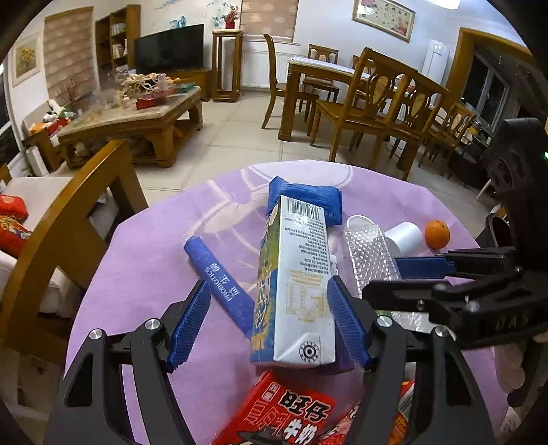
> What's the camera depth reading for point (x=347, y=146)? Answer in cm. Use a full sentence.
Relative to the camera, point (x=347, y=146) sits at a depth of 197.9 cm.
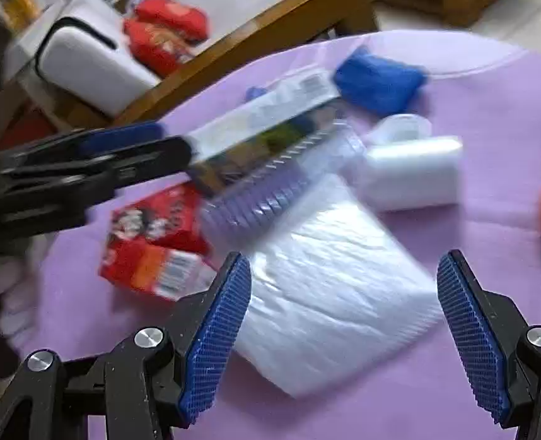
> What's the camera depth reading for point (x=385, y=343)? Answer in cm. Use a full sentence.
Relative to the camera, point (x=385, y=343) sits at a depth of 18.5 cm.
